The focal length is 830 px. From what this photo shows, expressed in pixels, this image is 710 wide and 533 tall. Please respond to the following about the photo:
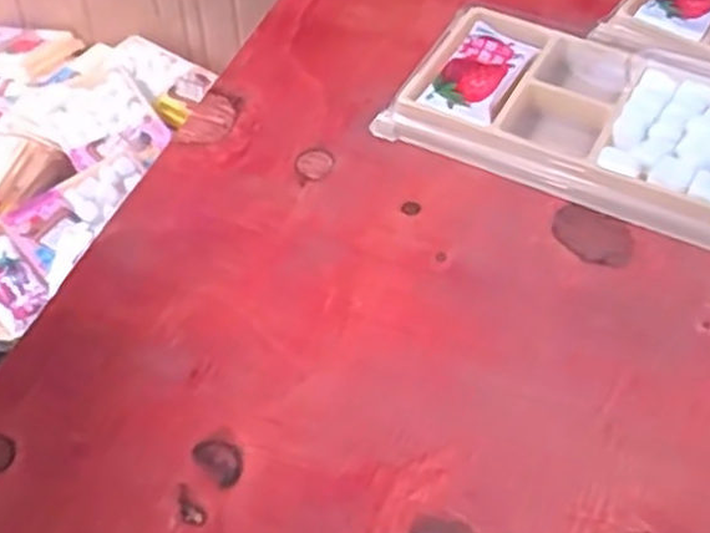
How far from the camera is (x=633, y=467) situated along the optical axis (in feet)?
0.690

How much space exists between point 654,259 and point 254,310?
124 mm

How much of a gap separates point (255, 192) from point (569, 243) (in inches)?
3.98

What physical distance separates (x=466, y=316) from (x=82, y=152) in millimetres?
394

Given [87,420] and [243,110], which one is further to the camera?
[243,110]

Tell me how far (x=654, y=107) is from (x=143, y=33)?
492 millimetres

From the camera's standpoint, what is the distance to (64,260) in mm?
496

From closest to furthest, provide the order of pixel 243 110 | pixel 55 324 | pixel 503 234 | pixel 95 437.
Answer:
pixel 95 437, pixel 55 324, pixel 503 234, pixel 243 110

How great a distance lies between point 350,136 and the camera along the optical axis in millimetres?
289

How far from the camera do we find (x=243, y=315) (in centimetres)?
23.8

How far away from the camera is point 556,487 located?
20.5cm

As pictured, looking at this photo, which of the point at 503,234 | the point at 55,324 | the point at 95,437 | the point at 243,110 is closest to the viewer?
the point at 95,437

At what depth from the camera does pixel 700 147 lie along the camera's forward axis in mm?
272

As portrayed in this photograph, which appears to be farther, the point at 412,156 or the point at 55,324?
the point at 412,156

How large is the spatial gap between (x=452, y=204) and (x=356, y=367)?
71mm

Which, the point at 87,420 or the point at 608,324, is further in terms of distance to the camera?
the point at 608,324

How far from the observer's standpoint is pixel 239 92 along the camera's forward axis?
30.5 centimetres

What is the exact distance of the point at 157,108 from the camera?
602 mm

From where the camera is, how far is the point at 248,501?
7.87 inches

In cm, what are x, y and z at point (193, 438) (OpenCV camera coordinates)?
(-4.1, 4.4, 21.1)

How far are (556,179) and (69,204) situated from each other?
0.338m

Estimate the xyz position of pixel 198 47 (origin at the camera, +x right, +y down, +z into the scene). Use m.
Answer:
(-0.122, -0.171, 0.662)

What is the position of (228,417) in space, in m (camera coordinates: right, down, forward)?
(-0.033, 0.039, 0.215)
